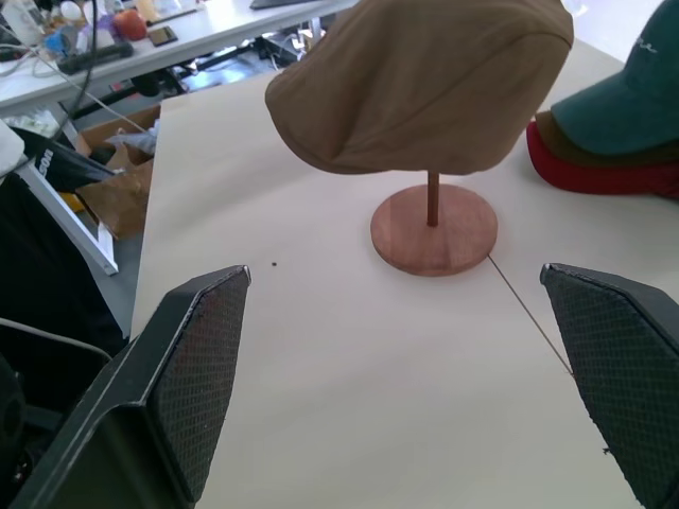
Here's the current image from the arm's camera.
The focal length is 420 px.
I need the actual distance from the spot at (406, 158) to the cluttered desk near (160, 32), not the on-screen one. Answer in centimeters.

129.3 cm

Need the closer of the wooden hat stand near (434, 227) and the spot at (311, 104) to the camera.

the spot at (311, 104)

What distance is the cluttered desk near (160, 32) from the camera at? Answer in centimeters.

128.4 cm

